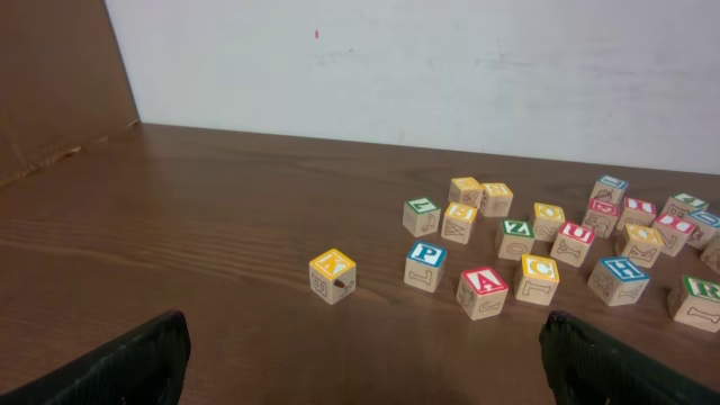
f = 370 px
A list of the two items meant to run from right to left was accidentally written left to right. Which item heads that mistaken list, the cube @ 619,280 or the block @ 480,296?
=> The block
To keep a tool well away from the block @ 480,296, on which side of the cube @ 619,280 should it wait, left or right in the image?
=> Right
